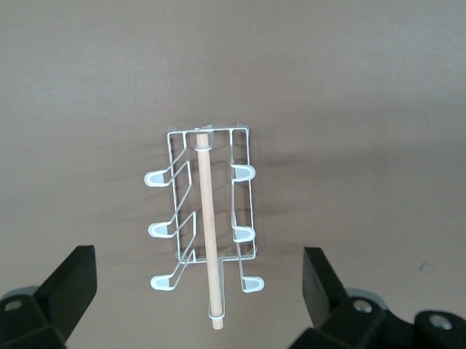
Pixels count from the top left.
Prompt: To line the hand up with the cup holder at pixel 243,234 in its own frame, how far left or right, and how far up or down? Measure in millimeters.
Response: 38mm right and 87mm down

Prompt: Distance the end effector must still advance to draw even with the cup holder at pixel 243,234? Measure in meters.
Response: 0.272m

